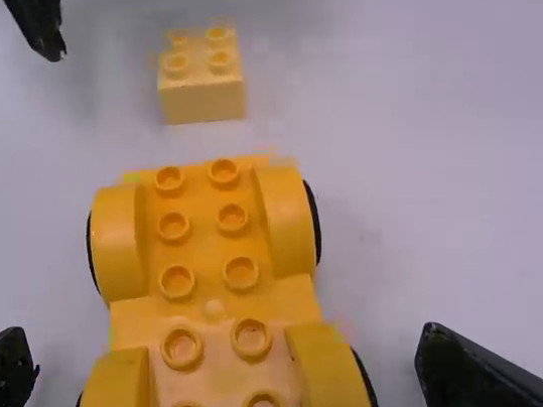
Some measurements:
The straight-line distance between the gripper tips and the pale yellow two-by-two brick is 0.09 metres.
